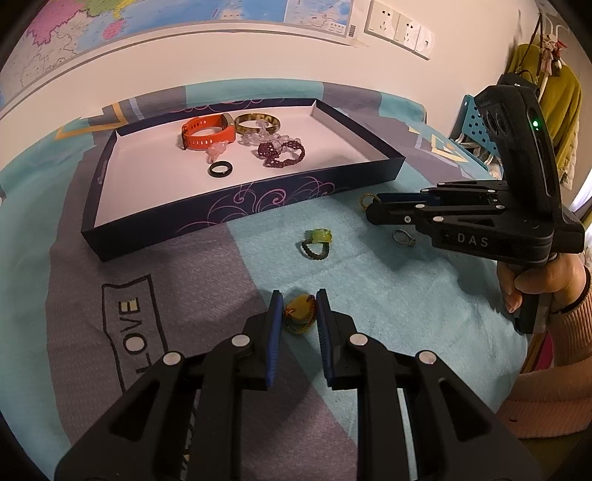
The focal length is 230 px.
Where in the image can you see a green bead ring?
(317, 242)

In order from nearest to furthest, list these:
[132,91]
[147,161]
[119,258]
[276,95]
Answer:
[119,258], [147,161], [132,91], [276,95]

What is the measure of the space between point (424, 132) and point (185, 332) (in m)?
0.559

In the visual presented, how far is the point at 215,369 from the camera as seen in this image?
6.2cm

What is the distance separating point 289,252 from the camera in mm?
155

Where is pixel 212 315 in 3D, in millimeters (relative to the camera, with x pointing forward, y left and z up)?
(117, 48, -43)

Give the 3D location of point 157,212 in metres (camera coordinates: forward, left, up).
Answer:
(0.122, 0.088, 0.016)

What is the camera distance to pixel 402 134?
14.25 inches

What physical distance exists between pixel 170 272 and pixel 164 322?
3.4 centimetres

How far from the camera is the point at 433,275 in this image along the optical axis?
160 mm

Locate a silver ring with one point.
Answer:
[404,237]

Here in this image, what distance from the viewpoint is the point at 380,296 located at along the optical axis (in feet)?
0.466

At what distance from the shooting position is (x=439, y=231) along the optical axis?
122 mm

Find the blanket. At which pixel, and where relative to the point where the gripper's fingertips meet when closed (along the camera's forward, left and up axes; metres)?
[389,296], offset (0.013, -0.063, -0.004)

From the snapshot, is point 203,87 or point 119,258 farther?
point 203,87

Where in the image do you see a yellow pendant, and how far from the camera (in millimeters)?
(298, 309), 119 millimeters

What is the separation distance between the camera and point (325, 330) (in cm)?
8.7

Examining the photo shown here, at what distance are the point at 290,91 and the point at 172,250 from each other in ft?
1.154

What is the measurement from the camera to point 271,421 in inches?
3.35

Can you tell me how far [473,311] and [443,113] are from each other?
0.787m
